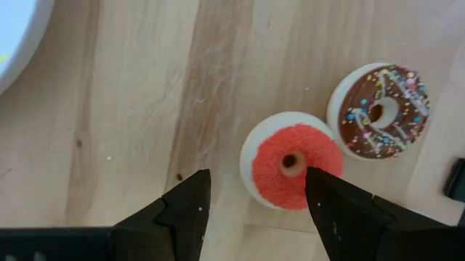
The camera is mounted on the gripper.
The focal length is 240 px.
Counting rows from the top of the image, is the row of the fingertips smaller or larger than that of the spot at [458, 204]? The row number is smaller for the fingertips.
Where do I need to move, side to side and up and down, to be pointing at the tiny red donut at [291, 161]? Move the gripper 17 mm to the right and 4 mm up.
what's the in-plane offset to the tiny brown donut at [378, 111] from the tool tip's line Go 65 mm to the right and 24 mm up.
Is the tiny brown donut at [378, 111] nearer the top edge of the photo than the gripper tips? Yes.
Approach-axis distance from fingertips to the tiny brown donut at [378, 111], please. 23 mm along the approach axis.
